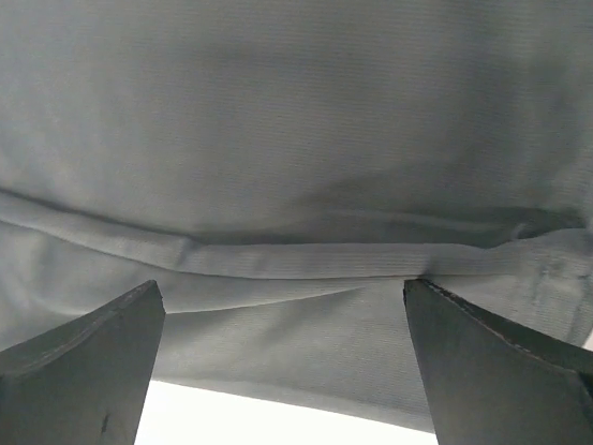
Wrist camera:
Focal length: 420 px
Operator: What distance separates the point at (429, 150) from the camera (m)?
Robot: 0.139 m.
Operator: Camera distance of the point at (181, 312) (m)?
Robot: 0.188 m.
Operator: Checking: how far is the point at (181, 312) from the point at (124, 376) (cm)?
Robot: 7.7 cm.
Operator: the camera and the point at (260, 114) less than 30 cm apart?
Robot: Yes.
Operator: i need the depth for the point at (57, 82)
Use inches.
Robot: 6.2 in.
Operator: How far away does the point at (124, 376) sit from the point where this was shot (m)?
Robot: 0.111 m.
